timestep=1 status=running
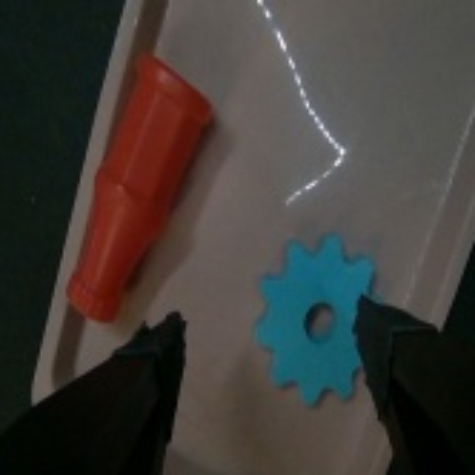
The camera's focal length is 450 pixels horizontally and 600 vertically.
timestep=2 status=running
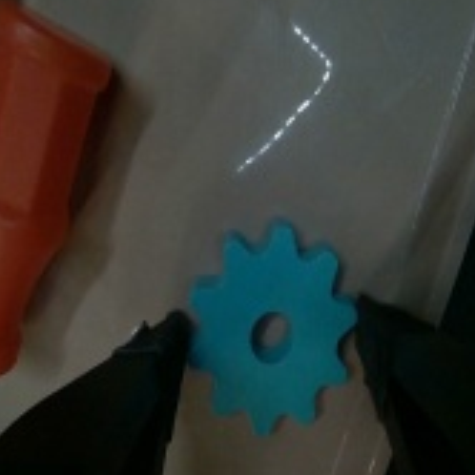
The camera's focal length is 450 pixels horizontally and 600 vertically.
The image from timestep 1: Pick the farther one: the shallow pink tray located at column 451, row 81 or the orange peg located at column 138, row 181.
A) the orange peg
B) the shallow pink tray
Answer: B
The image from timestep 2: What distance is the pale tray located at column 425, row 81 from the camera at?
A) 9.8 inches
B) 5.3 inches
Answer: B
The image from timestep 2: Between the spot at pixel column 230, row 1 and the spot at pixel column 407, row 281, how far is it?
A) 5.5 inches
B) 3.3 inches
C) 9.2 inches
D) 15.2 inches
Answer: B
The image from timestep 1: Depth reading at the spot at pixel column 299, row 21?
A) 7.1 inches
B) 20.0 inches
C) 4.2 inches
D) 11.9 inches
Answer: A
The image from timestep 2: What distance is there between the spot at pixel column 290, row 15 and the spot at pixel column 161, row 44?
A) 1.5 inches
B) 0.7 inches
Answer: A
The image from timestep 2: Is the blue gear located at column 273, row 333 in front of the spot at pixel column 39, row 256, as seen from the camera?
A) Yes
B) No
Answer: B
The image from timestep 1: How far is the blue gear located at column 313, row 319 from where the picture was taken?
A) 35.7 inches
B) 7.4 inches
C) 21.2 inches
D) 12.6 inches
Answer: B
